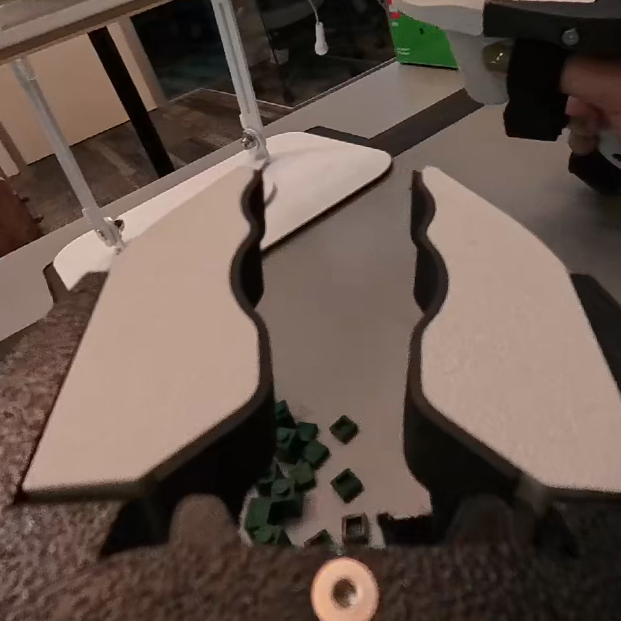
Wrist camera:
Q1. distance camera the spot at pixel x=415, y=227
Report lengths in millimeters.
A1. Roughly 122 millimeters from the viewpoint.

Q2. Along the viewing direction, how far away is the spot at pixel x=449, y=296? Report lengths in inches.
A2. It's 3.5 inches away.

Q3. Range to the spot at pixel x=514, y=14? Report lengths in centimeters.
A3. Approximately 19.3 centimeters.

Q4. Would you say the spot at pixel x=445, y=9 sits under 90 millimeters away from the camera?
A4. No

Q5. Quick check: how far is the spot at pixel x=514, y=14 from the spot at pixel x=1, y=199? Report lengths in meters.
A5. Estimated: 2.387 meters.

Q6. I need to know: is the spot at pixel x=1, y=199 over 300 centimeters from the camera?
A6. No

